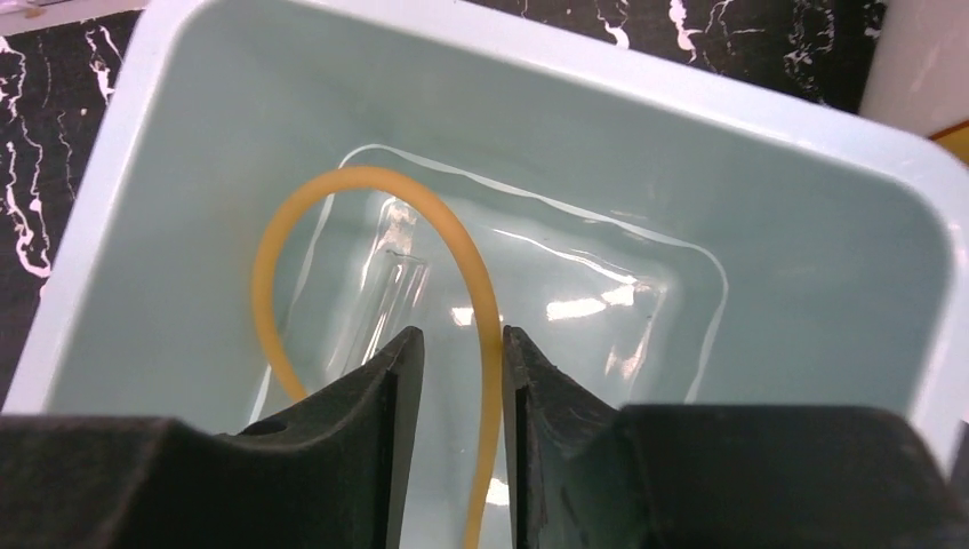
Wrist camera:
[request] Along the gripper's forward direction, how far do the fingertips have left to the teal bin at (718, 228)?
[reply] Around 4.8 cm.
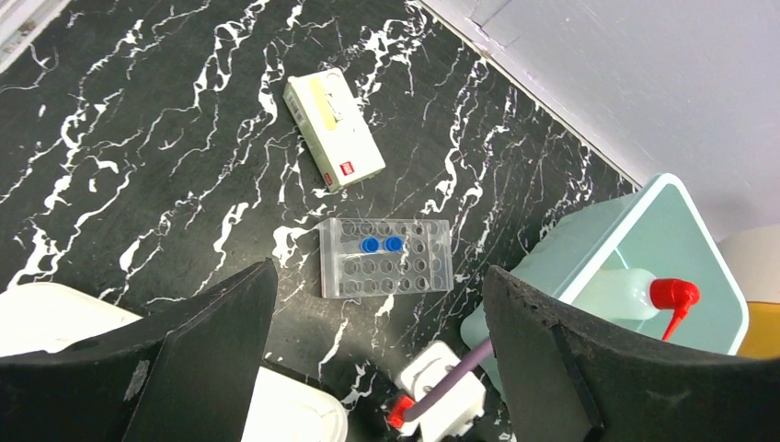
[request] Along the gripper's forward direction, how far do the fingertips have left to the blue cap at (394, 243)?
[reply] Around 12.4 cm.
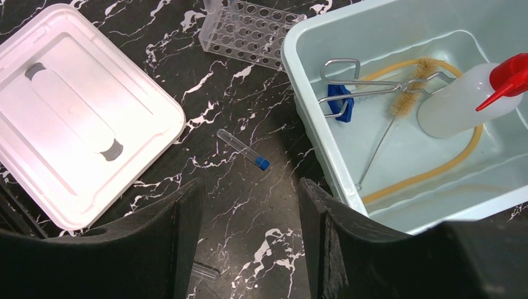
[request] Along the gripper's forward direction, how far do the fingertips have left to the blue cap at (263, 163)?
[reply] Around 13.7 cm.
